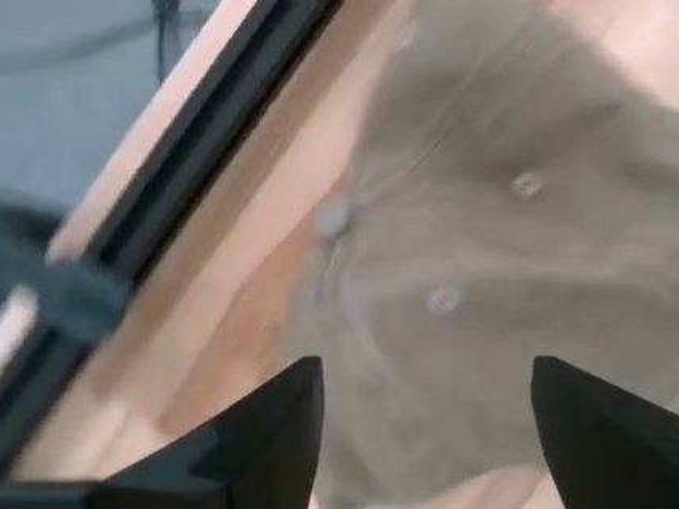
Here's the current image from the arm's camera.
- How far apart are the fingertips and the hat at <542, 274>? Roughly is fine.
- Something like 0.06 m.
